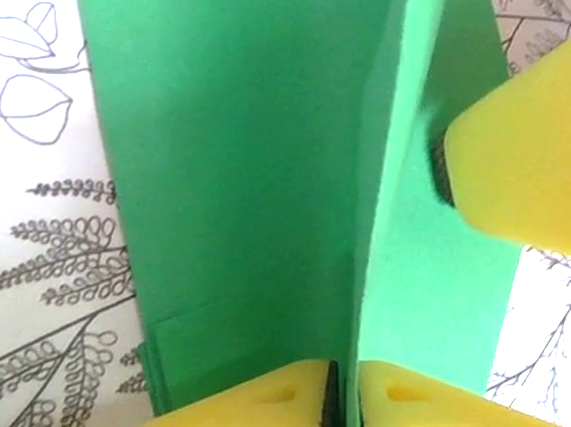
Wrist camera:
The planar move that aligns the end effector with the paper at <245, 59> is 15 mm left and 42 mm up.
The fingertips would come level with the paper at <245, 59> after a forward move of 26 mm.
